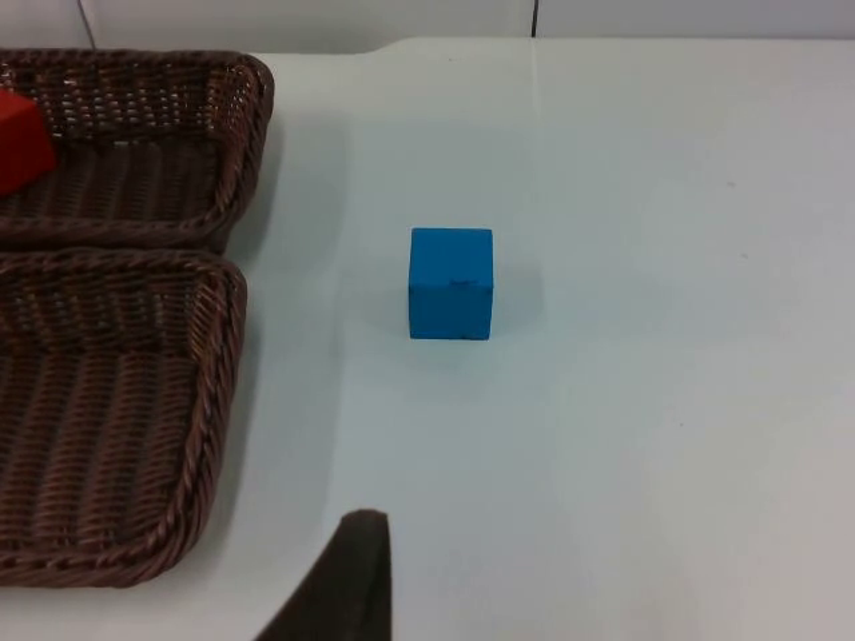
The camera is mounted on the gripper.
> is the blue cube seen at [449, 259] over 0.089m wide
no
> From the camera's point of view, is the blue cube seen at [449, 259] or the red cube seen at [28, 156] farther away?
the red cube
